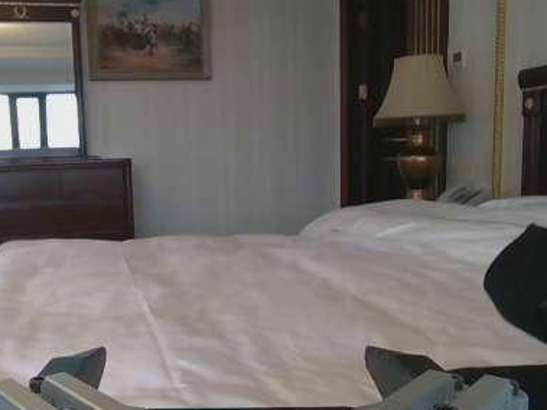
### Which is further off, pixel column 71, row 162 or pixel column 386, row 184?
That's pixel column 386, row 184.

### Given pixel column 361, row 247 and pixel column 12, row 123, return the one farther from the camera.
Pixel column 12, row 123 is further away.

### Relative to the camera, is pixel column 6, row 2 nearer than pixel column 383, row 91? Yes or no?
yes

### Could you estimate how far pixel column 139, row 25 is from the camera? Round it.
Close to 3.6 m.

